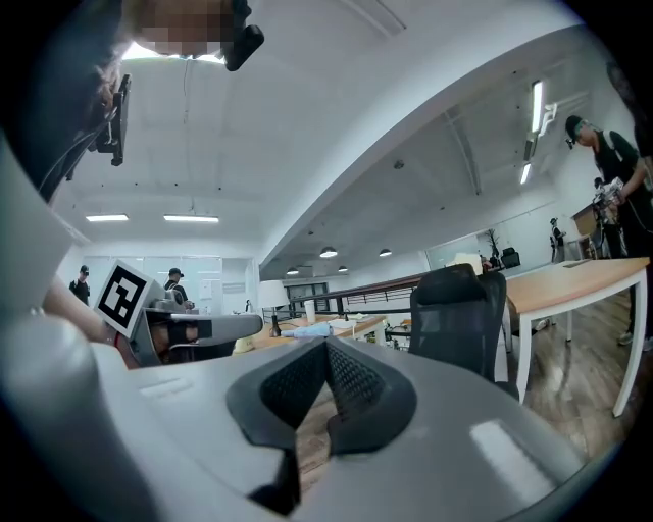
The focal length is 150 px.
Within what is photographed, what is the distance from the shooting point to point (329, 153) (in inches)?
65.72

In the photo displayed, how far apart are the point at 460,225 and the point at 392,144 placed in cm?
517.9

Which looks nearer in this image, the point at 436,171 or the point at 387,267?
the point at 436,171

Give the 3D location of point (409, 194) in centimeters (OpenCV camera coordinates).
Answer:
(227.6, -185.9, 374.0)

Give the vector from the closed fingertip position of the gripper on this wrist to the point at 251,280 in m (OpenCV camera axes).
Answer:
(-2.167, 0.499, 4.090)

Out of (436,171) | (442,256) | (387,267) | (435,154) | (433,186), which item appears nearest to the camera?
(435,154)

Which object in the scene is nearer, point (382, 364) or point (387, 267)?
point (382, 364)

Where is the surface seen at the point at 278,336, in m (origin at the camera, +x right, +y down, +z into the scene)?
(-0.295, 0.458, 0.863)

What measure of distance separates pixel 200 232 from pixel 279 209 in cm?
243.1

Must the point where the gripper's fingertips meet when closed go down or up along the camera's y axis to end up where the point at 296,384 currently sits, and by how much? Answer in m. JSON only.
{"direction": "down", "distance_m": 0.018}

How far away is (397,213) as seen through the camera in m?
4.602

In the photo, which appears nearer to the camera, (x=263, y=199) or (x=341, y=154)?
(x=341, y=154)

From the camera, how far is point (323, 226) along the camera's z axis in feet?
16.395

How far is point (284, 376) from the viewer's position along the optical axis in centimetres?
6.7

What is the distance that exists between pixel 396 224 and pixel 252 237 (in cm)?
498.1

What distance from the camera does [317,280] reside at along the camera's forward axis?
21.934 ft

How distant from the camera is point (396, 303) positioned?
585.1 centimetres

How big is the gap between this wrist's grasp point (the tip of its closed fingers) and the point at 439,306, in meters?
0.810

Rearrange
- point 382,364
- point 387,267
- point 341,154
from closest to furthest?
point 382,364 → point 341,154 → point 387,267

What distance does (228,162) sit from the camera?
7.956ft

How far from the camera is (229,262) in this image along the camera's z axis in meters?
4.078

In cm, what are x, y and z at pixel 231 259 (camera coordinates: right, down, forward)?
(-264.6, -6.7, 388.4)

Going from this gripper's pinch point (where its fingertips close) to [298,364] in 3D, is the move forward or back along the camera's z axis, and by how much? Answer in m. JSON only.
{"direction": "back", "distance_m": 0.027}

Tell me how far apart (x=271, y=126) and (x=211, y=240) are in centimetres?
322.3

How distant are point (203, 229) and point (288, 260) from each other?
3531 millimetres

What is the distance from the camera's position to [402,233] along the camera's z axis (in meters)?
5.415

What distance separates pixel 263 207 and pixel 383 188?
10.518ft
